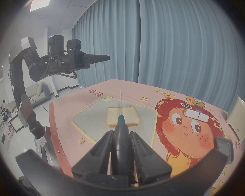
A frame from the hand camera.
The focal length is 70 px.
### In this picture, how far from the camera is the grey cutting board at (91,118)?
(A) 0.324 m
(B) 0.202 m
(B)

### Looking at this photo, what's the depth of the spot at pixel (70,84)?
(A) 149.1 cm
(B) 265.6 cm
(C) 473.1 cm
(B)

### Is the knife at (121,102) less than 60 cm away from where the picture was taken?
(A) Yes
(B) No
(A)

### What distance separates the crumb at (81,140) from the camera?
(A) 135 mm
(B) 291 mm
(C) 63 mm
(A)

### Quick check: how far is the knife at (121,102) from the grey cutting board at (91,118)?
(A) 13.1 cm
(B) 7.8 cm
(A)

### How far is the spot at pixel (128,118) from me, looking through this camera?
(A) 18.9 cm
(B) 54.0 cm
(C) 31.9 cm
(A)

